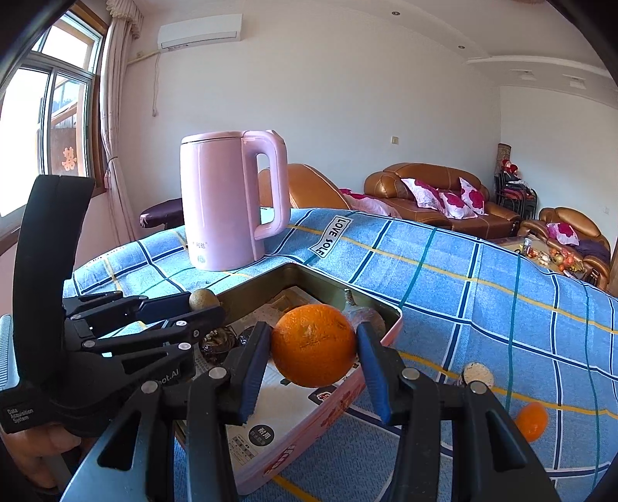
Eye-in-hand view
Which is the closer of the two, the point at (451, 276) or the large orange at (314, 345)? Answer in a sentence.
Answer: Weighing the point at (451, 276) against the large orange at (314, 345) for camera distance, the nearer is the large orange at (314, 345).
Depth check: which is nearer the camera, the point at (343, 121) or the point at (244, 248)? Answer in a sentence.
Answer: In the comparison between the point at (343, 121) and the point at (244, 248), the closer to the camera is the point at (244, 248).
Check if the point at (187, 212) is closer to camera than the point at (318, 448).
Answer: No.
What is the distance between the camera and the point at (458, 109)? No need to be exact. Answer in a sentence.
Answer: The point at (458, 109) has a depth from the camera of 234 cm.
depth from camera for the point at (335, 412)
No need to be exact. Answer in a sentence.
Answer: The z-distance from the camera to the point at (335, 412) is 14 cm.
